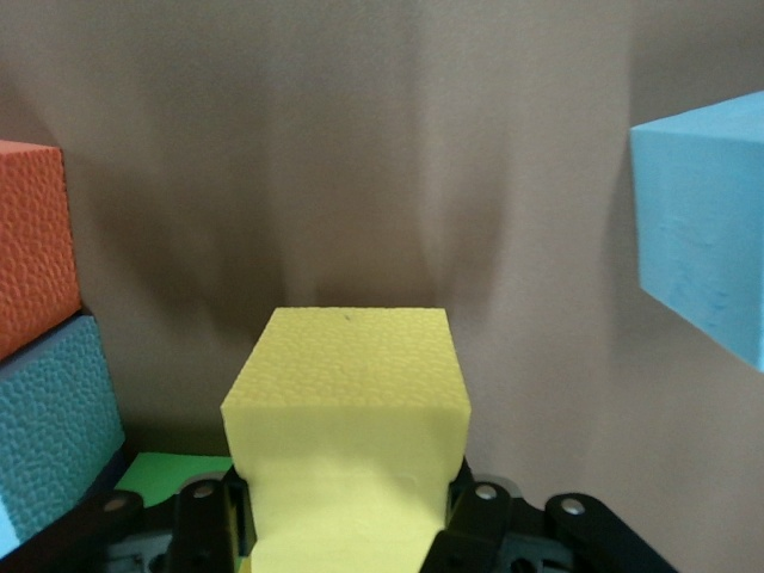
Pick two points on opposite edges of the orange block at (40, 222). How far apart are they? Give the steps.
Actual size ≈ 6.3 cm
Endpoints: (40, 146), (40, 336)
Apparent size = 336 - 146 = 190 px
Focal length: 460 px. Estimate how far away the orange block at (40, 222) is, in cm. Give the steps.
Distance from the camera = focal length * actual size / apparent size = 460 * 6.3 / 190 = 15.3 cm
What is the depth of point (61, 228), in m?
0.161
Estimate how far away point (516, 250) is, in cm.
16.8
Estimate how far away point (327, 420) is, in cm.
11.2
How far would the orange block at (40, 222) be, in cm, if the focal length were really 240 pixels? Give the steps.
Distance from the camera = focal length * actual size / apparent size = 240 * 6.3 / 190 = 8.0 cm
